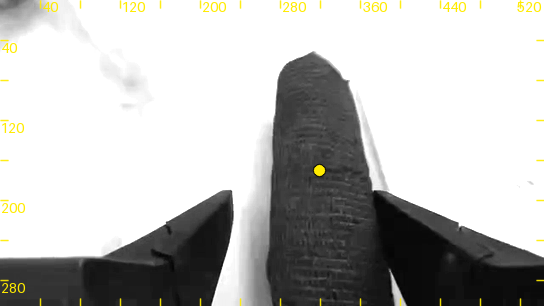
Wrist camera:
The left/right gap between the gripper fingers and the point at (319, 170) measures 0.5 cm to the right.
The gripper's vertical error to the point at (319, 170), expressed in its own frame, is 1.9 cm up.
